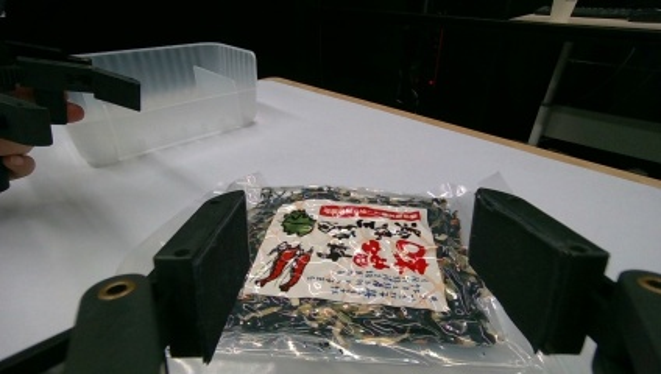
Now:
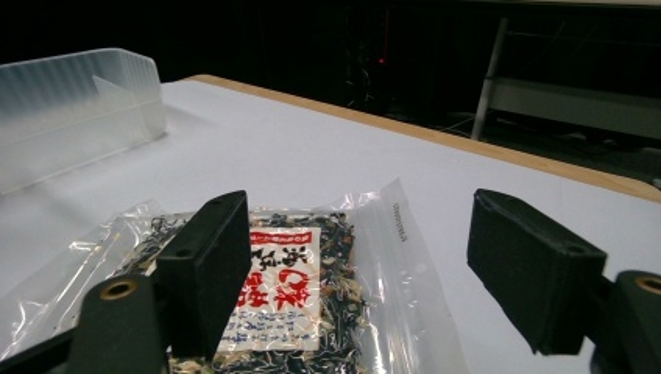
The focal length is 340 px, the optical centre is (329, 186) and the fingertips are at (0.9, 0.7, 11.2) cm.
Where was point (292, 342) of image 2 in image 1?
[420, 302]
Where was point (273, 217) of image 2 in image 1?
[377, 197]
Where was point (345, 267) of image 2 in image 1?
[457, 245]
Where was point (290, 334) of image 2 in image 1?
[417, 295]
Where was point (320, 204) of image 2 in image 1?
[415, 192]
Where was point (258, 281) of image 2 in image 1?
[375, 247]
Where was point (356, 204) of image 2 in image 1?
[454, 193]
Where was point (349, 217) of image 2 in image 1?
[450, 204]
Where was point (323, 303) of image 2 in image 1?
[444, 272]
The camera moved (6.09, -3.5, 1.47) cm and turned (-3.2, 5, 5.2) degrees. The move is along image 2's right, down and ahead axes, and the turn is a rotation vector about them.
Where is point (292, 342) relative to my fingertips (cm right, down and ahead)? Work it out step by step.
Match in image 1: (420, 302)
Lens distortion: small
Without the rotation = (420, 302) rotated by (3.2, -5, -5.2) degrees = (397, 272)
Parallax in x = 397 - 292 = 105 px
Pixels from centre = 397 - 329 = 68 px
Depth = (focal length × move right - pixels from centre × move ahead) / parallax = (340 × 6.09 - 68 × 1.47) / 105 = (2070.6 - 99.96) / 105 = 1970.64 / 105 = 18.8 cm
Right of the camera = (x - centre x) × depth / focal length = (292 - 329) × 18.8 / 340 = -2.0 cm
Down from the camera = (y - centre y) × depth / focal length = (342 - 186) × 18.8 / 340 = 8.6 cm
From the fingertips = (right, down, depth) - fingertips = (-2.0, 8.6, 18.8) - (0.9, 0.7, 11.2) = (-2.9, 7.9, 7.6) cm
Between the fingers? no
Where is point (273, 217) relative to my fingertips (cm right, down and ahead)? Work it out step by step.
Match in image 1: (377, 197)
Lens distortion: small
Without the rotation = (377, 197) rotated by (3.2, -5, -5.2) degrees = (347, 175)
Parallax in x = 347 - 273 = 74 px
Pixels from centre = 347 - 329 = 18 px
Depth = (focal length × move right - pixels from centre × move ahead) / parallax = (340 × 6.09 - 18 × 1.47) / 74 = (2070.6 - 26.46) / 74 = 2044.14 / 74 = 27.6 cm
Right of the camera = (x - centre x) × depth / focal length = (273 - 329) × 27.6 / 340 = -4.5 cm
Down from the camera = (y - centre y) × depth / focal length = (217 - 186) × 27.6 / 340 = 2.5 cm
From the fingertips = (right, down, depth) - fingertips = (-4.5, 2.5, 27.6) - (0.9, 0.7, 11.2) = (-5.4, 1.8, 16.4) cm
Between the fingers? no
